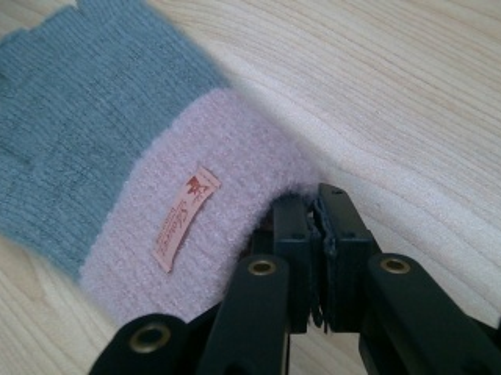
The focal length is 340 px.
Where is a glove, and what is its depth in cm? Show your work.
Pixel: (104, 110)
Opposite edges: (23, 244), (200, 50)
Size in the image = √((200 − 23)² + (244 − 50)²) = 263 px
Physical size ≈ 10.6 cm
Distance = focal length × physical size / size in the image = 340 × 10.6 / 263 = 13.7 cm
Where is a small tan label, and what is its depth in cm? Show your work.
Pixel: (204, 183)
Opposite edges: (158, 260), (209, 172)
Size in the image = √((209 − 158)² + (260 − 172)²) = 102 px
Physical size ≈ 3.1 cm
Distance = focal length × physical size / size in the image = 340 × 3.1 / 102 = 10.3 cm
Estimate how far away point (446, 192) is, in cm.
13.5
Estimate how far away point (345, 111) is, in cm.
14.9
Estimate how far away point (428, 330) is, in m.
0.054
